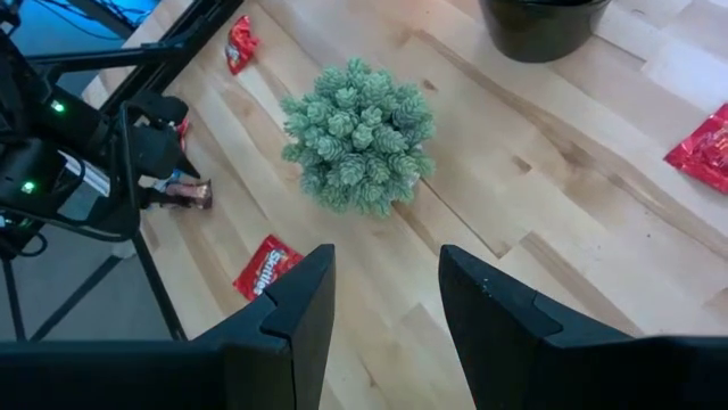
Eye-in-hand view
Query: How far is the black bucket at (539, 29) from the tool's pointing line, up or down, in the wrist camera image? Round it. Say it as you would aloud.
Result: Up three inches
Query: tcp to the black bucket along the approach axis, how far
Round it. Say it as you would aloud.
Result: Ten inches
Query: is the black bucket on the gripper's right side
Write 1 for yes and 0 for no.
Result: 1
